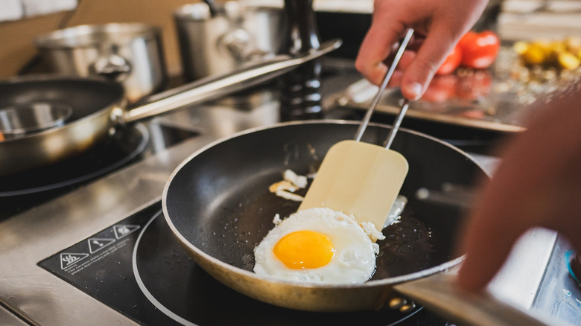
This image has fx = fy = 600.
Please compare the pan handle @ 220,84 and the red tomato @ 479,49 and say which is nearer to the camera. The nearer one is the pan handle.
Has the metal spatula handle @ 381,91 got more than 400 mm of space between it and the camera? yes
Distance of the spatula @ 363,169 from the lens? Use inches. 21.3 in from the camera.
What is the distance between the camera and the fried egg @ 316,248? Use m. I'd say 0.485 m.
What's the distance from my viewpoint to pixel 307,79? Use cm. Pixel 307,79 sits about 68.7 cm away.
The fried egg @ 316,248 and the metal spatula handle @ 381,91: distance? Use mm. 171 mm
